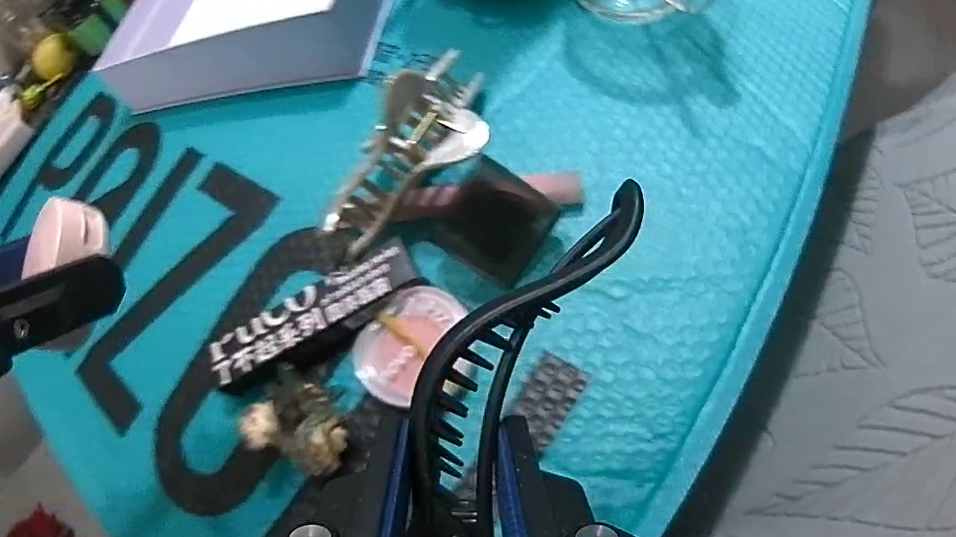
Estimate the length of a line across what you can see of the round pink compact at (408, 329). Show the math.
True span ≈ 5.6 cm
Edges: (369, 392), (436, 287)
Span in the image = √((436 − 369)² + (392 − 287)²) = 125 px
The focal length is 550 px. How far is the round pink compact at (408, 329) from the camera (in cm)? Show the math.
Depth = focal length × true span ÷ span in the image = 550 × 5.6 ÷ 125 = 24.6 cm
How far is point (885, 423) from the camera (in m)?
0.212
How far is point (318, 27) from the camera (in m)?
0.297
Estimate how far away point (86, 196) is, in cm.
37.5
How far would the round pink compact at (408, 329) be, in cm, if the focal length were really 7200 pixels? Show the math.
Depth = focal length × true span ÷ span in the image = 7200 × 5.6 ÷ 125 = 322.6 cm
